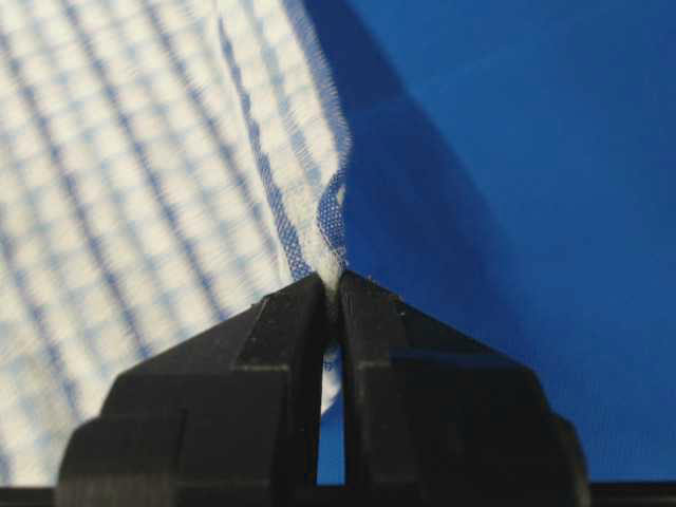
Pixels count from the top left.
Point (48, 44): how much farther than point (645, 339)? A rough figure will do.
34 millimetres.
Report the point-to-point distance between point (48, 44) and point (645, 339). A rough figure will do.
230 millimetres.
depth from camera for point (354, 218)
A rough figure will do.
231 millimetres.
